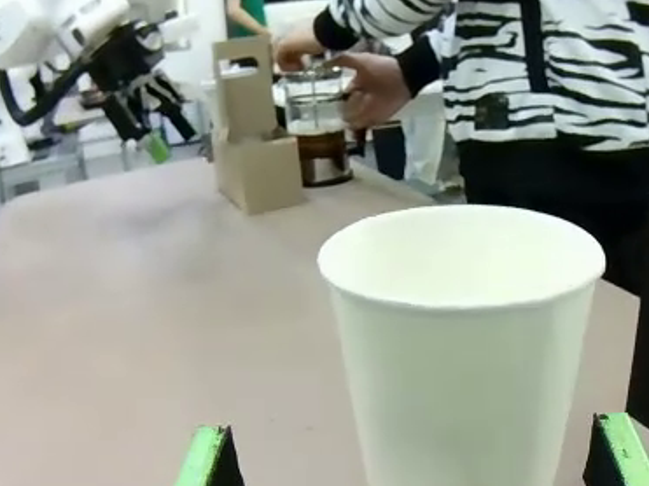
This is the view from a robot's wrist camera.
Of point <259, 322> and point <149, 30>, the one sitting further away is point <149, 30>.
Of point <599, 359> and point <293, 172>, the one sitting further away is point <293, 172>.
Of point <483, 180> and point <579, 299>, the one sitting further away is point <483, 180>.
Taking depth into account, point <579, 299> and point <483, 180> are 0.568 metres apart.
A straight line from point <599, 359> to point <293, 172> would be 0.513 metres long.
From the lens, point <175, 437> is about 0.384 metres away.
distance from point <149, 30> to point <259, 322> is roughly 0.415 metres
